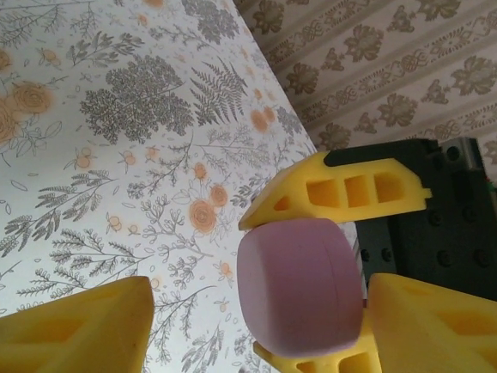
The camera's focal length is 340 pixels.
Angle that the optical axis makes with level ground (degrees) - 38°
